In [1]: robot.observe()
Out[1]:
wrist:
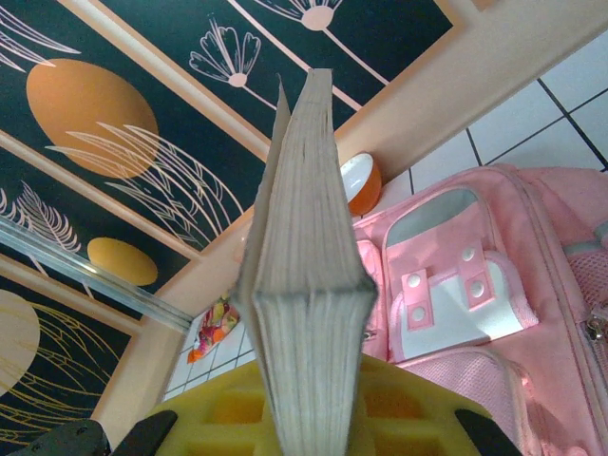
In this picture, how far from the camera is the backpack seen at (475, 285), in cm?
Roughly 29.5 cm
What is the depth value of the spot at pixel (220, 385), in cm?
Roughly 7.2 cm
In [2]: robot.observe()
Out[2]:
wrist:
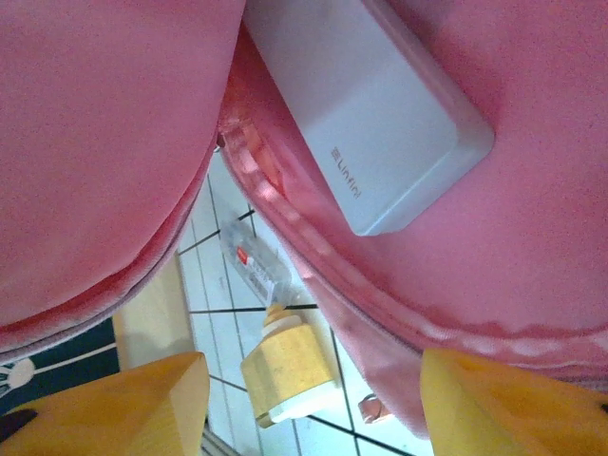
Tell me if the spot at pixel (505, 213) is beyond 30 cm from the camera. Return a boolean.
False
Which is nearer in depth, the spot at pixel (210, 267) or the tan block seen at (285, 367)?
The tan block seen at (285, 367)
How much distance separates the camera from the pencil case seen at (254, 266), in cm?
Roughly 35.9 cm
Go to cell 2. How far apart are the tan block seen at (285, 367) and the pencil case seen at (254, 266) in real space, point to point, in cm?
Roughly 10.9 cm
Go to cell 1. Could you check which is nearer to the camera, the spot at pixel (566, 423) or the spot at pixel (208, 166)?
The spot at pixel (566, 423)
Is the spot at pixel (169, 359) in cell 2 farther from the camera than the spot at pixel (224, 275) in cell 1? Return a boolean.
False
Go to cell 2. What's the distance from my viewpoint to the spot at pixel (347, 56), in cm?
Roughly 16.1 cm
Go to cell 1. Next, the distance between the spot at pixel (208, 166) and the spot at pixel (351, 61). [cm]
Roughly 31.7 cm
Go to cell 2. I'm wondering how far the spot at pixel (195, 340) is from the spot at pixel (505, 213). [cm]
Roughly 58.8 cm
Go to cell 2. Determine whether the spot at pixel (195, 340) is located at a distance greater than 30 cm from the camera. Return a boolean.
True
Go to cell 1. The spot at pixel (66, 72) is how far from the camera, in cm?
Roughly 59.8 cm
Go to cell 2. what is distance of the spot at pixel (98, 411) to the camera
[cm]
Roughly 7.0 cm
